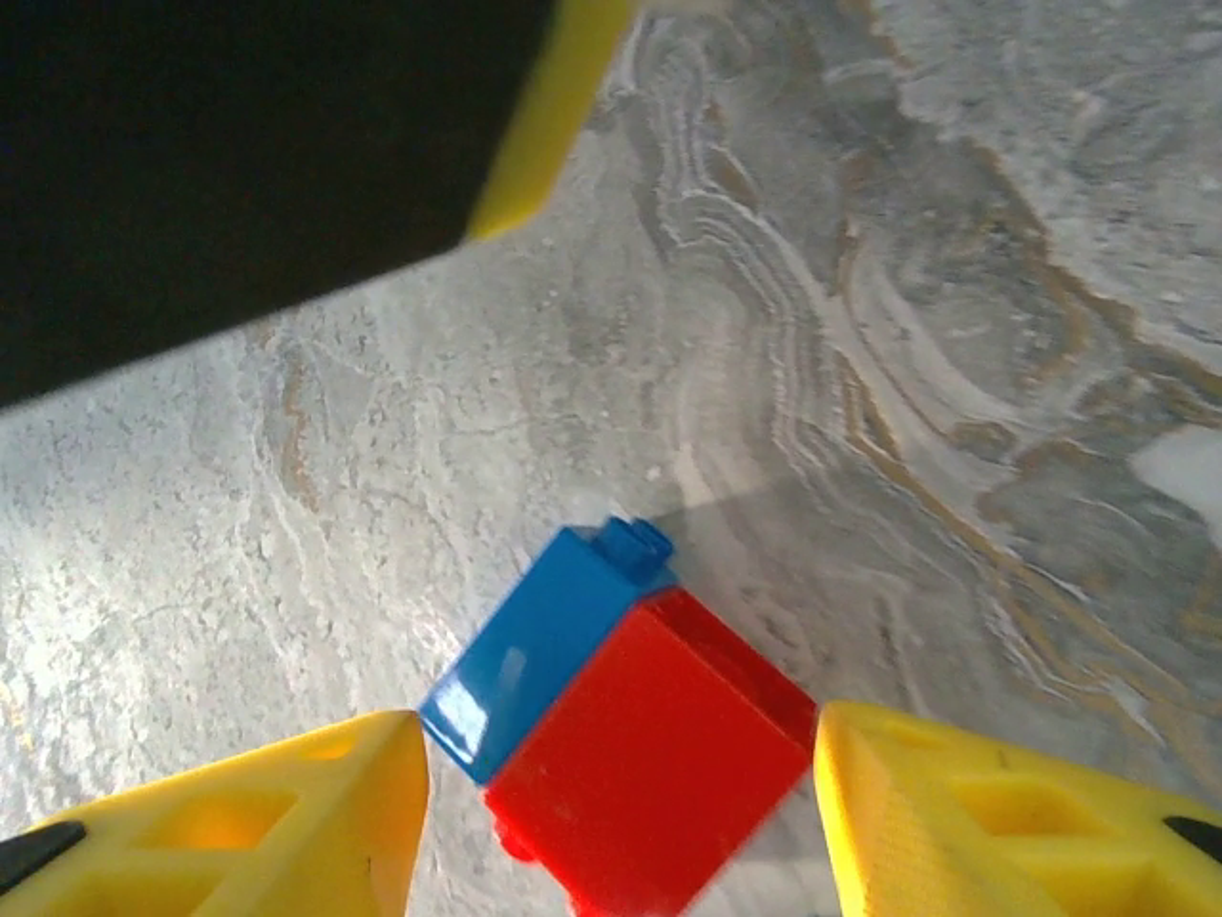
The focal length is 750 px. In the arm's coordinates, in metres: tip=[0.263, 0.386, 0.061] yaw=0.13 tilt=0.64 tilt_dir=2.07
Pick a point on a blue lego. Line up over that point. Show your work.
Blue lego: pixel (545, 652)
Where the gripper would land: (641, 725)
Gap right in the picture ~ -0.014 m
Gap up in the picture ~ 0.009 m
Picture right, in the arm's axes = (cos(yaw), sin(yaw)) = (cos(0.13), sin(0.13)) = (0.992, 0.130)
Picture up, in the arm's axes = (-sin(yaw), cos(yaw)) = (-0.130, 0.992)
Move = gap right * picture right + gap up * picture up = -0.014 * (0.992, 0.130) + 0.009 * (-0.130, 0.992) = (-0.015, 0.007) m
New position = tip + move = (0.263, 0.386) + (-0.015, 0.007) = (0.248, 0.393) m
Distance to move = sqrt((-0.015)**2 + 0.007**2) = 0.017 m
Lined up before the move (within 0.02 m)? 0.017 < 0.02, so yes
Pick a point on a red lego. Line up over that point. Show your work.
Red lego: pixel (652, 774)
Where the gripper would land: (641, 725)
Gap right in the picture ~ 0.001 m
Gap up in the picture ~ -0.007 m
Picture right, in the arm's axes = (cos(yaw), sin(yaw)) = (cos(0.13), sin(0.13)) = (0.992, 0.130)
Picture up, in the arm's axes = (-sin(yaw), cos(yaw)) = (-0.130, 0.992)
Move = gap right * picture right + gap up * picture up = 0.001 * (0.992, 0.130) + (-0.007) * (-0.130, 0.992) = (0.002, -0.007) m
New position = tip + move = (0.263, 0.386) + (0.002, -0.007) = (0.265, 0.379) m
Distance to move = sqrt(0.002**2 + (-0.007)**2) = 0.007 m
Lined up before the move (within 0.02 m)? 0.007 < 0.02, so yes
